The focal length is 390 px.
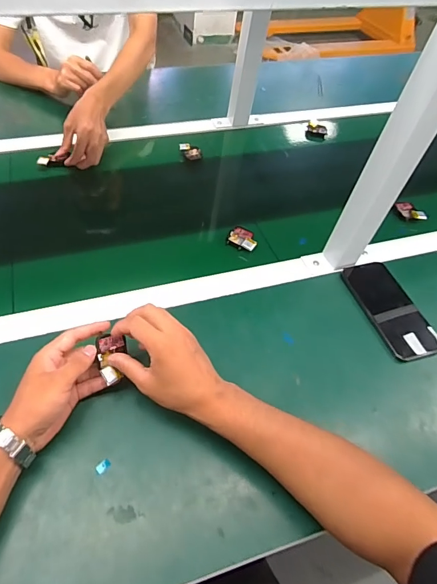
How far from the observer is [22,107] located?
0.815m

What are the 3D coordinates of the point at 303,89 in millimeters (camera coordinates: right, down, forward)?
(231, -557, 1042)

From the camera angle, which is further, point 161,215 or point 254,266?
point 161,215

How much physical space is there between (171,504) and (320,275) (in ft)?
1.255

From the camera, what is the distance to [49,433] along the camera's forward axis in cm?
40.8

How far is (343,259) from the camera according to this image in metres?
0.615

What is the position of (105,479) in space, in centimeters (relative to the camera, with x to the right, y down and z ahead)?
(-12.0, 19.5, 41.9)

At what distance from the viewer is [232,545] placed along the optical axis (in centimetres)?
40.8

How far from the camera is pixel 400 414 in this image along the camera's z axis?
1.682 ft

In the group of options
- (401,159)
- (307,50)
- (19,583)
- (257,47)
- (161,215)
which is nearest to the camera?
(19,583)

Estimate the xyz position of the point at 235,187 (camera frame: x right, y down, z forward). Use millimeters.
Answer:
(41, -267, 966)

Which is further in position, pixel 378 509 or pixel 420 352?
pixel 420 352

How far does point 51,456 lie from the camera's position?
1.385ft

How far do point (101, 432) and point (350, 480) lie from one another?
0.260 m

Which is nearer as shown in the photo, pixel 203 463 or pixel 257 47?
pixel 203 463

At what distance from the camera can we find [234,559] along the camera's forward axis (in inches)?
15.73

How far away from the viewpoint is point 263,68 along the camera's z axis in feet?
3.512

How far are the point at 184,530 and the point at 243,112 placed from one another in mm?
757

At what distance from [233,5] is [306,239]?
1.337 ft

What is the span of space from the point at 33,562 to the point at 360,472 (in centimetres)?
31.5

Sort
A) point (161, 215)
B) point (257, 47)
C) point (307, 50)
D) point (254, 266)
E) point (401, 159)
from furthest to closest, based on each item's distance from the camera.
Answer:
1. point (307, 50)
2. point (161, 215)
3. point (257, 47)
4. point (254, 266)
5. point (401, 159)

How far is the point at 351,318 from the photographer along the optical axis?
58.2cm

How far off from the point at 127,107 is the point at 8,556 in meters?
0.987
